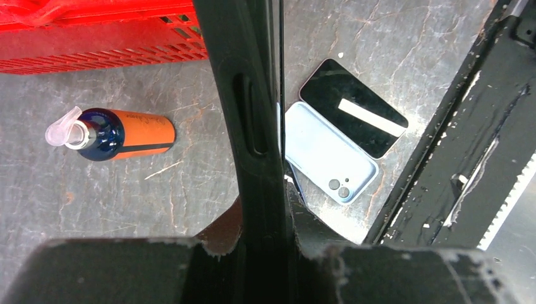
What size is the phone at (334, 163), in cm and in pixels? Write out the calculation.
Actual span ≈ 14.5 cm
Opposite edges: (285, 122), (363, 188)
Apparent span = √((363 − 285)² + (188 − 122)²) = 102 px
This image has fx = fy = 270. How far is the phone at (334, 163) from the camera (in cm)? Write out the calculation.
Depth = focal length × actual span ÷ apparent span = 270 × 14.5 ÷ 102 = 38.4 cm
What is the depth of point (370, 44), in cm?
37.3
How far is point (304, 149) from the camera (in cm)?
38.9
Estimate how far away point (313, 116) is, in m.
0.383
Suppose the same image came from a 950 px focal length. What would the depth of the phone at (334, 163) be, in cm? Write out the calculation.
Depth = focal length × actual span ÷ apparent span = 950 × 14.5 ÷ 102 = 135.0 cm
